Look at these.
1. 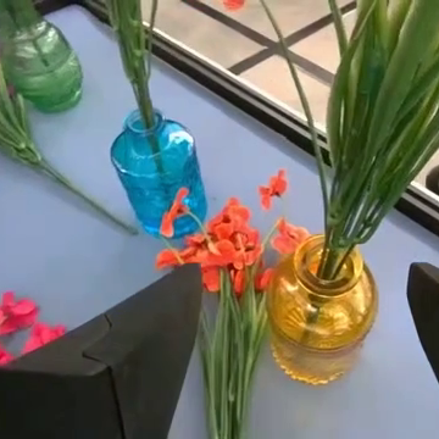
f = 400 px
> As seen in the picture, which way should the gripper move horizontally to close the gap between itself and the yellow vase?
Right.
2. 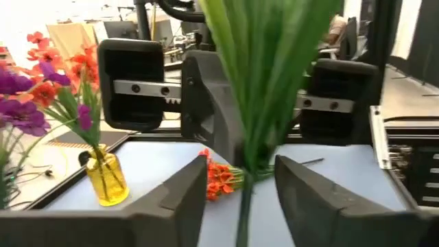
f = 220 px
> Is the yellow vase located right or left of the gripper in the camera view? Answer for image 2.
Left.
